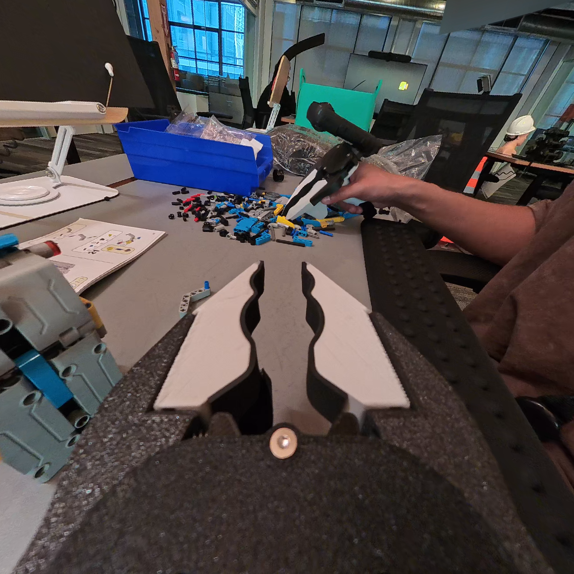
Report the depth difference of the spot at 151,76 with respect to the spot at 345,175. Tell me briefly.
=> 40.9 inches behind.
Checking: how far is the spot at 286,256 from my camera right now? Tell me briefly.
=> Close to 14.1 inches.
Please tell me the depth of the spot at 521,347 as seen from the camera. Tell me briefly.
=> Its depth is about 9.1 inches.
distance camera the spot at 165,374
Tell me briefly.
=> Looks like 2.8 inches.
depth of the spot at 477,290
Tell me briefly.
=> Depth: 15.5 inches.
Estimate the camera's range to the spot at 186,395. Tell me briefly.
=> The spot at 186,395 sits about 2.6 inches away.
